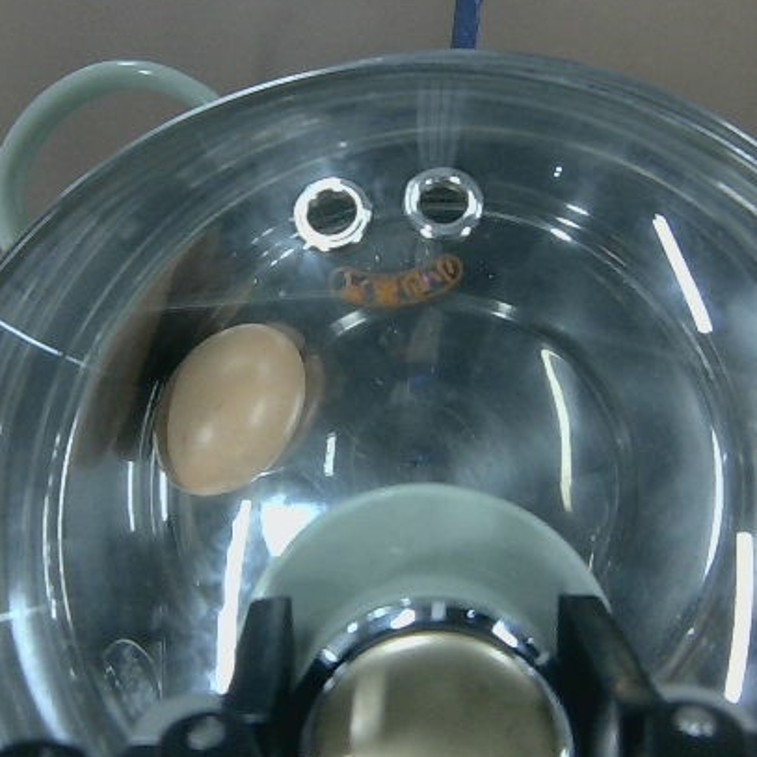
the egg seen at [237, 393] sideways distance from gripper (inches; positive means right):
-1.9
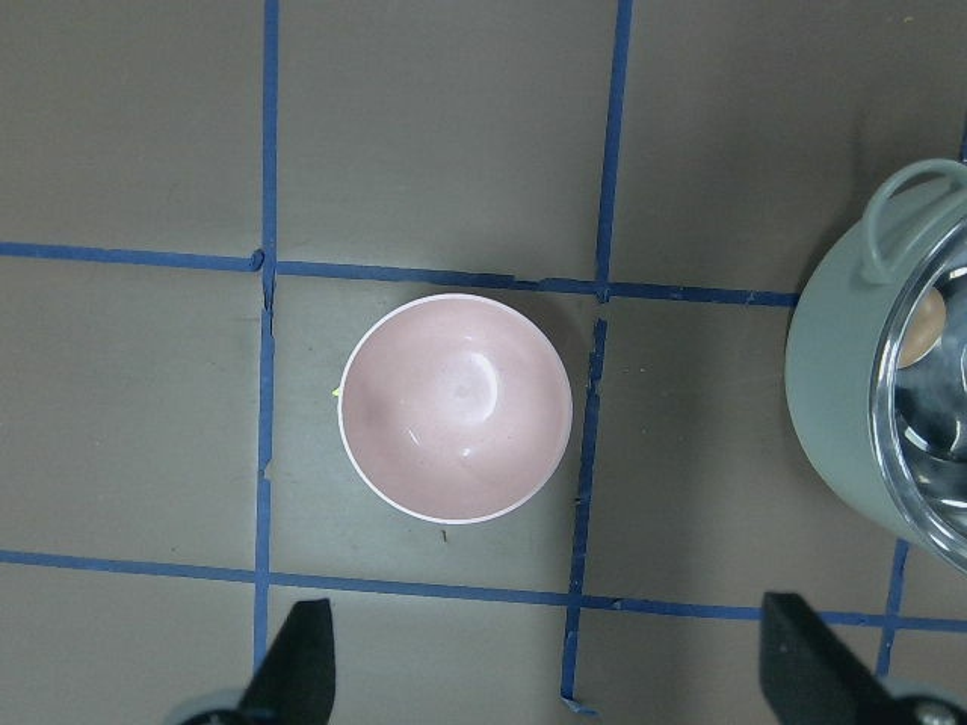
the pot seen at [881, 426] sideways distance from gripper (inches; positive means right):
7.7
